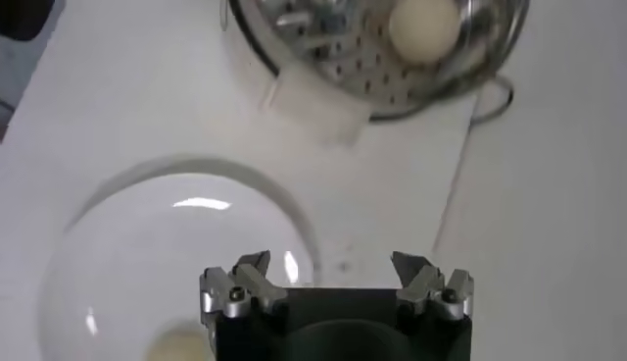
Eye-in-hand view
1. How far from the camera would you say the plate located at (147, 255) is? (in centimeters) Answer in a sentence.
The estimated depth of the plate located at (147, 255) from the camera is 38.9 cm.
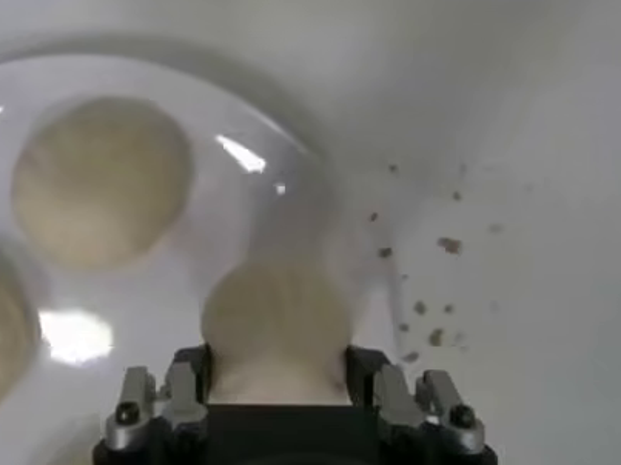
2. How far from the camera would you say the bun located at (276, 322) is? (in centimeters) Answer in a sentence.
The estimated depth of the bun located at (276, 322) from the camera is 22.1 cm.
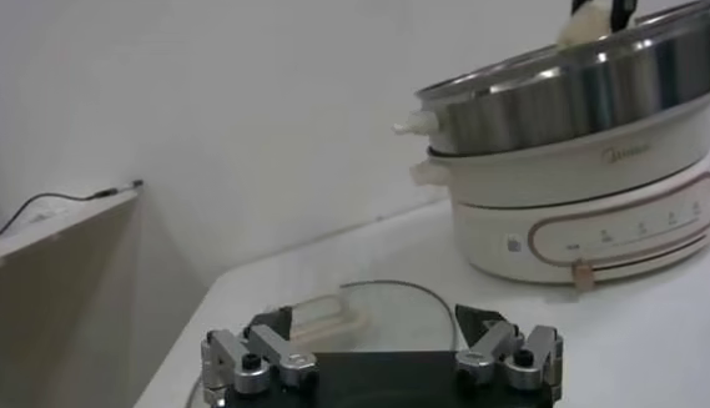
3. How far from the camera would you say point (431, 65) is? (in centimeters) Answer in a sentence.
The estimated depth of point (431, 65) from the camera is 74.6 cm.
